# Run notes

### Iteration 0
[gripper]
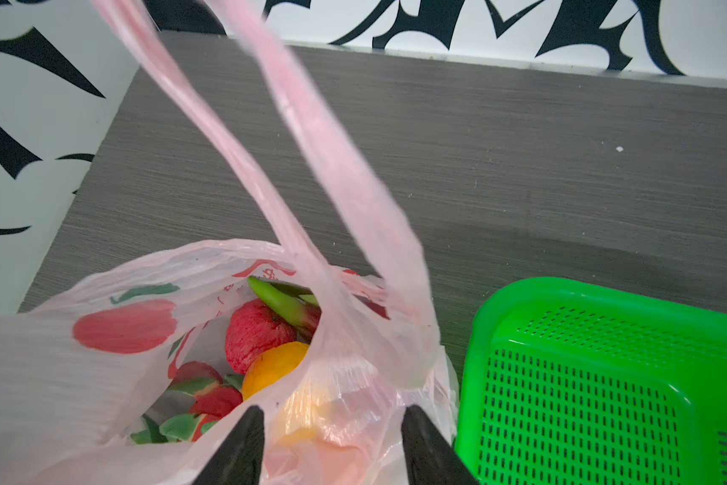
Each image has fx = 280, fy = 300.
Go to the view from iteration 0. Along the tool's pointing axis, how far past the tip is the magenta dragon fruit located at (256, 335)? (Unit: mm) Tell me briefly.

Around 128 mm forward.

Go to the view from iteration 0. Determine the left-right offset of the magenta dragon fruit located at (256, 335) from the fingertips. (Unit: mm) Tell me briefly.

About 75 mm to the left, I think.


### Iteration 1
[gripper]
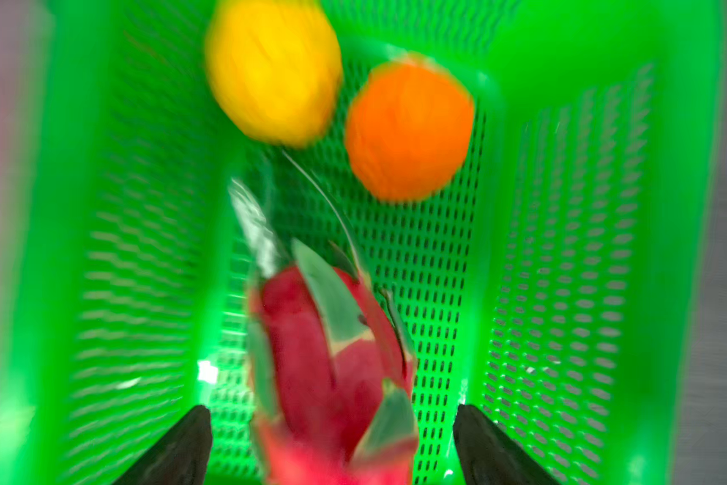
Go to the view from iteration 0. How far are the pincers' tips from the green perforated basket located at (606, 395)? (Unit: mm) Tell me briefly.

I estimate 321 mm.

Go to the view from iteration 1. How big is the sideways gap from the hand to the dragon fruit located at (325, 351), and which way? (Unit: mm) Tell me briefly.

Estimate: 8 mm to the left.

